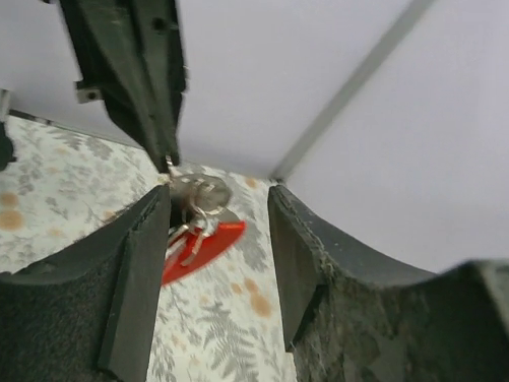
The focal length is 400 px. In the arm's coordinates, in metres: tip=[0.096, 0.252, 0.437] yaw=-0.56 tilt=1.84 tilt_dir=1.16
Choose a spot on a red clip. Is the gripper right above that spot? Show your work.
Red clip: pixel (229, 234)
Going straight down, the gripper lands: below the picture
Offset right in the picture ≈ 0.041 m
Offset up in the picture ≈ 0.053 m
Picture right, in the arm's axes = (cos(yaw), sin(yaw)) = (cos(-0.56), sin(-0.56)) = (0.847, -0.531)
Picture up, in the arm's axes = (-sin(yaw), cos(yaw)) = (0.531, 0.847)
Move = offset right × picture right + offset up × picture up = 0.041 × (0.847, -0.531) + 0.053 × (0.531, 0.847) = (0.063, 0.023) m
New position = tip + move = (0.096, 0.252) + (0.063, 0.023) = (0.159, 0.275) m
Distance to move = √(0.063² + 0.023²) = 0.067 m
Lined up (within 0.02 m)? 0.067 ≥ 0.02, so no
